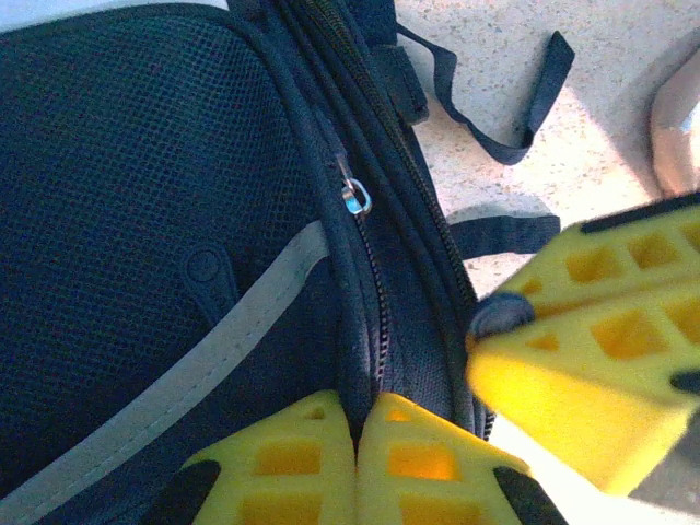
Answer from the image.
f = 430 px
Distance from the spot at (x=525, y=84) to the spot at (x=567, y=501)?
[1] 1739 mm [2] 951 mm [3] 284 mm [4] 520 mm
3
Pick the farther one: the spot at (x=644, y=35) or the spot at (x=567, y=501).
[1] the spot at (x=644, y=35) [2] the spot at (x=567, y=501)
1
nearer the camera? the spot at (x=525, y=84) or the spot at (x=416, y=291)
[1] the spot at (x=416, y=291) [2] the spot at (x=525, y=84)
1
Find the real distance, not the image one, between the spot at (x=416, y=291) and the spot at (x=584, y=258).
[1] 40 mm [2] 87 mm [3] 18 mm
1
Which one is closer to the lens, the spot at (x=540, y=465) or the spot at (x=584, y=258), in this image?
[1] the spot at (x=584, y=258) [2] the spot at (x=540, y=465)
1
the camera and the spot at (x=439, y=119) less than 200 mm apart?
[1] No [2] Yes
1
